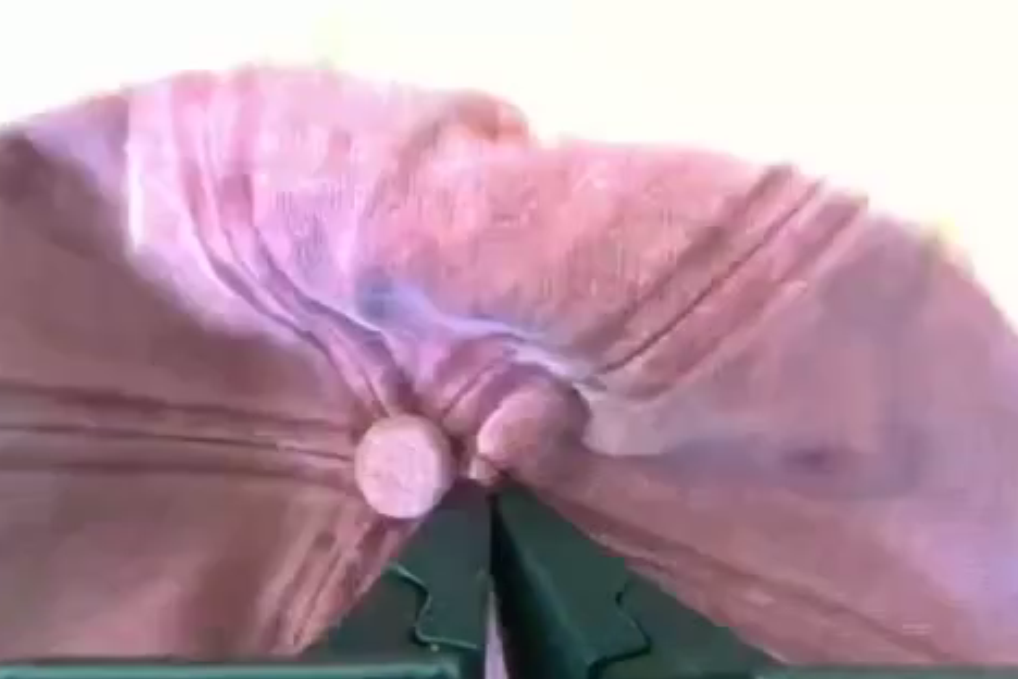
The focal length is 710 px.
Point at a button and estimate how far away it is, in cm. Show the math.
Pixel: (405, 477)
Endpoints: (404, 416), (404, 516)
Apparent size = 516 − 416 = 100 px
Actual size ≈ 1.7 cm
Distance from the camera = focal length × actual size ÷ apparent size = 710 × 1.7 ÷ 100 = 12.1 cm
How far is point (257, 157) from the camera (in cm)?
12.1
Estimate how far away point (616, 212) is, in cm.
11.5
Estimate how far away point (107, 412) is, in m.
0.130
